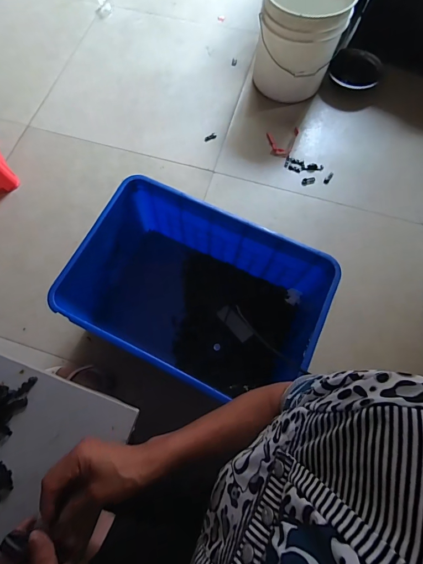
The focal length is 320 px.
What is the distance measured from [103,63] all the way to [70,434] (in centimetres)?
158.1

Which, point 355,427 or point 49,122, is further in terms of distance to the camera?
point 49,122

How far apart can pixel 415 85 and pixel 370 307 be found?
109.1cm

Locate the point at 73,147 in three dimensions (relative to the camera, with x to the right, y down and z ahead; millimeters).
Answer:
(-573, -561, 1277)

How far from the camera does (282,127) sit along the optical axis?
1306 mm

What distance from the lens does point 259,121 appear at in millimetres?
1320

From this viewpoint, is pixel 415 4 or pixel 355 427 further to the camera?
pixel 415 4

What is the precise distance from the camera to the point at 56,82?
4.511ft

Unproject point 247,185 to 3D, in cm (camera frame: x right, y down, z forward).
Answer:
(13.9, -38.1, 124.3)

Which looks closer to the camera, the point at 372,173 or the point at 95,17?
the point at 372,173

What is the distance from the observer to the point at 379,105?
1393 mm

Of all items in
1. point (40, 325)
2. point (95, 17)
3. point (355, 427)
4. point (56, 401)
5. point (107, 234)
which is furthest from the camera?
point (95, 17)

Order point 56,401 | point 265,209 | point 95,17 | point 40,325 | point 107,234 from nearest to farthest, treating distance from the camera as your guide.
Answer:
1. point 56,401
2. point 107,234
3. point 40,325
4. point 265,209
5. point 95,17

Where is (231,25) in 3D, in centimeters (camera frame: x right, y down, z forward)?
(9.6, -126.2, 150.6)

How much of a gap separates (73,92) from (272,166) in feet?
3.099

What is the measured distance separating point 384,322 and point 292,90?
3.148 feet

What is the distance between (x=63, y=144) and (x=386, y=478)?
147.5 cm

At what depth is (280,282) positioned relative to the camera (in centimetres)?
102.2

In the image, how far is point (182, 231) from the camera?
1.006 metres

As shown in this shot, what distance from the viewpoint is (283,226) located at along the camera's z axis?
1215mm

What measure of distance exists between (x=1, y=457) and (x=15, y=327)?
2.460ft

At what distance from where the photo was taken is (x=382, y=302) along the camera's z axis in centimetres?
109.5

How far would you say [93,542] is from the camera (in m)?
0.461
